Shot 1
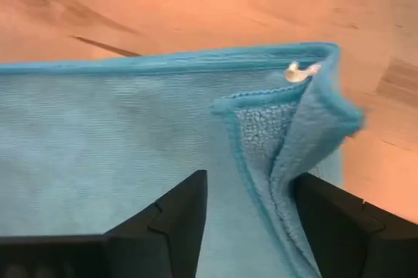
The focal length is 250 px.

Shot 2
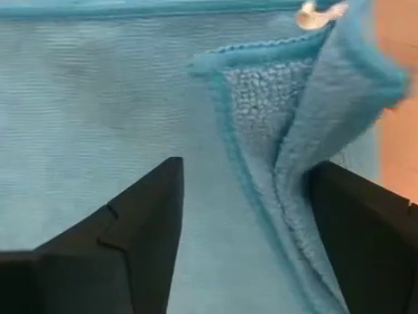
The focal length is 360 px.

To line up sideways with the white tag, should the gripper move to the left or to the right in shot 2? right
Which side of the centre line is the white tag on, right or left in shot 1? right
